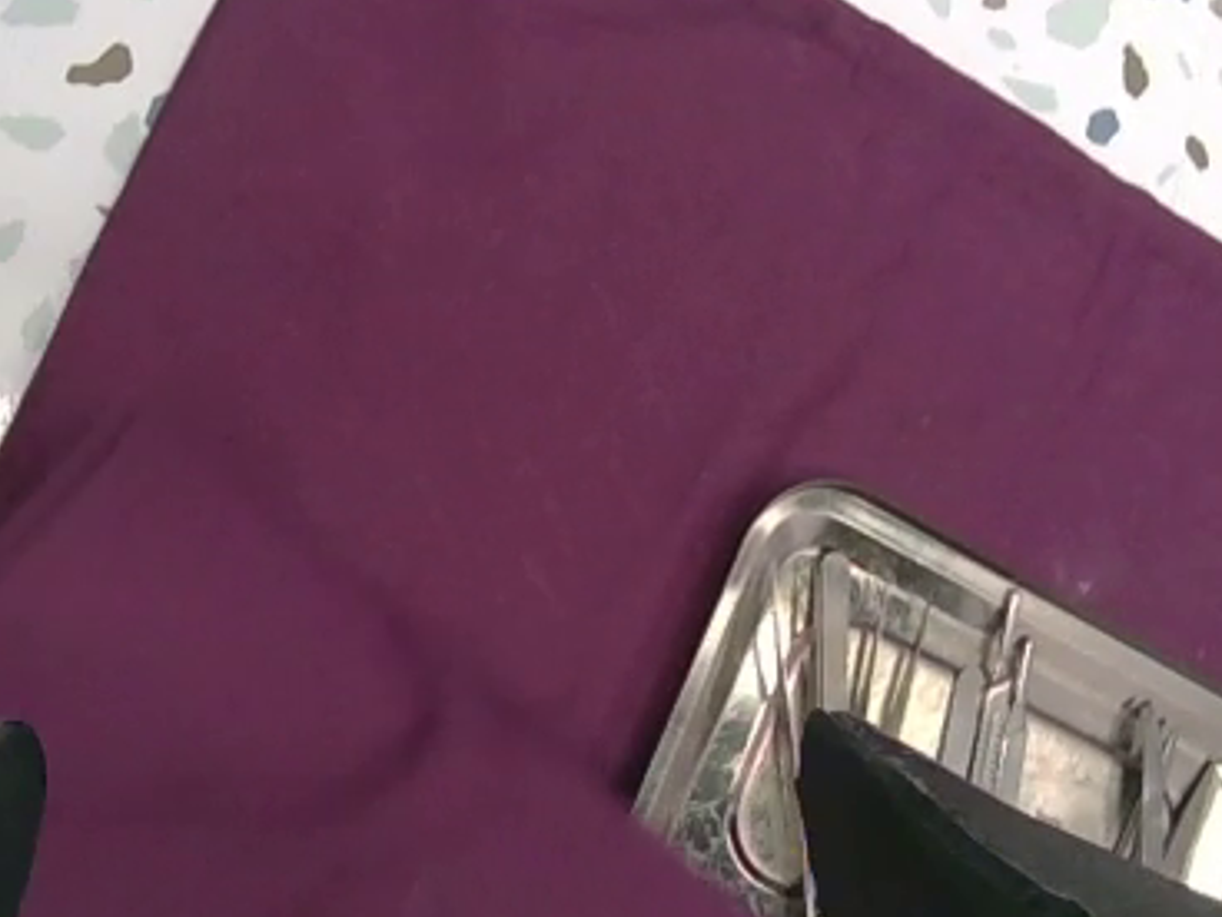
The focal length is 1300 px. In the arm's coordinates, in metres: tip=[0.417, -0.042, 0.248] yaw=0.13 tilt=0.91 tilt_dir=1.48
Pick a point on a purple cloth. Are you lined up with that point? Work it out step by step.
Purple cloth: at (542, 234)
Where the gripper would land if it went straight down: (230, 637)
Offset right in the image ≈ 0.095 m
Offset up in the image ≈ 0.123 m
Image right, in the arm's axes = (cos(yaw), sin(yaw)) = (cos(0.13), sin(0.13)) = (0.992, 0.130)
Image up, in the arm's axes = (-sin(yaw), cos(yaw)) = (-0.130, 0.992)
Move = offset right × image right + offset up × image up = 0.095 × (0.992, 0.130) + 0.123 × (-0.130, 0.992) = (0.078, 0.134) m
Target = tip + move = (0.417, -0.042) + (0.078, 0.134) = (0.495, 0.092) m
Length of the move = √(0.078² + 0.134²) = 0.155 m
Lined up (within 0.02 m)? 0.155 ≥ 0.02, so no
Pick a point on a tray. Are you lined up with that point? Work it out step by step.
Tray: at (851, 609)
Where the gripper would land if it went straight down: (230, 637)
Offset right in the image ≈ 0.201 m
Offset up in the image ≈ 0.006 m
Image right, in the arm's axes = (cos(yaw), sin(yaw)) = (cos(0.13), sin(0.13)) = (0.992, 0.130)
Image up, in the arm's axes = (-sin(yaw), cos(yaw)) = (-0.130, 0.992)
Move = offset right × image right + offset up × image up = 0.201 × (0.992, 0.130) + 0.006 × (-0.130, 0.992) = (0.199, 0.032) m
Target = tip + move = (0.417, -0.042) + (0.199, 0.032) = (0.616, -0.010) m
Length of the move = √(0.199² + 0.032²) = 0.202 m
Lined up (within 0.02 m)? 0.202 ≥ 0.02, so no
